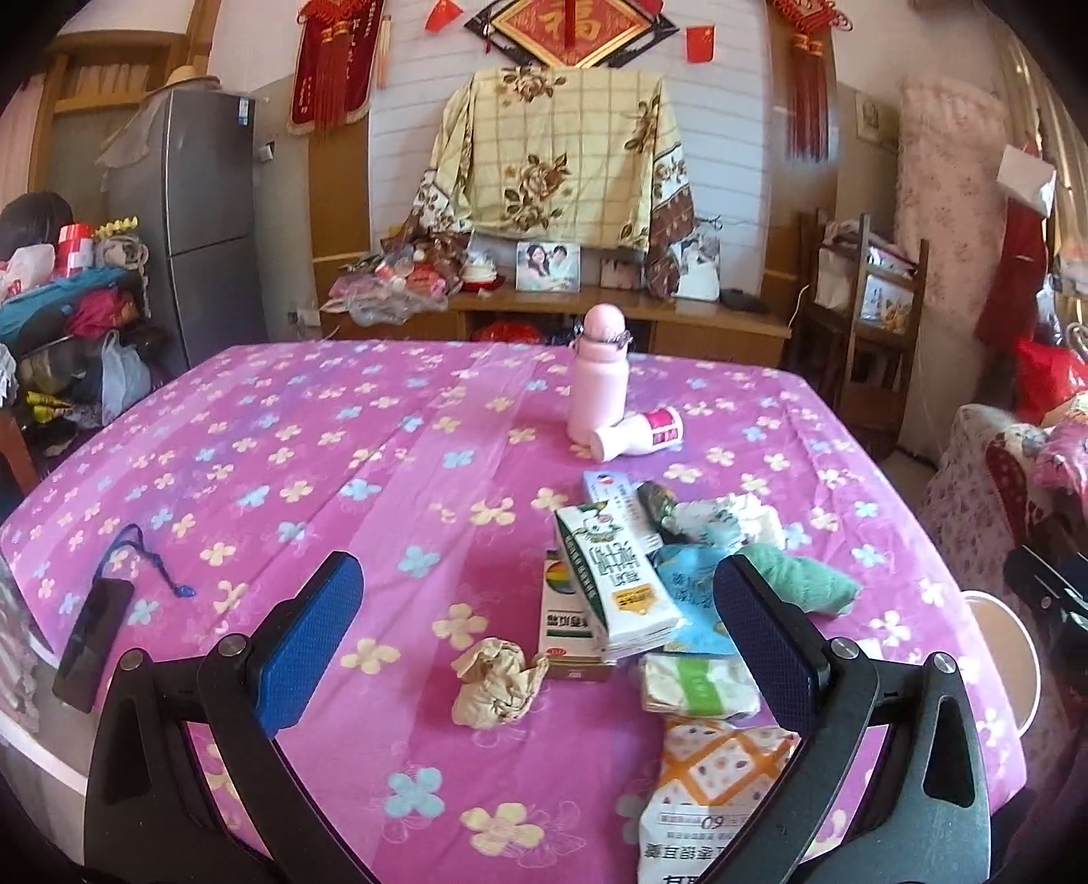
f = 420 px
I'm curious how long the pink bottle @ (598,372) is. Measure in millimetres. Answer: 145 mm
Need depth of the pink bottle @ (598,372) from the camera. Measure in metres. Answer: 0.463 m
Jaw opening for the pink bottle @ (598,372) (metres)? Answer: 0.065 m
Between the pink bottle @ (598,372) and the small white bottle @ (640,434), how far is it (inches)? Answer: 3.3 in
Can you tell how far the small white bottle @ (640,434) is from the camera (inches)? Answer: 18.6 in
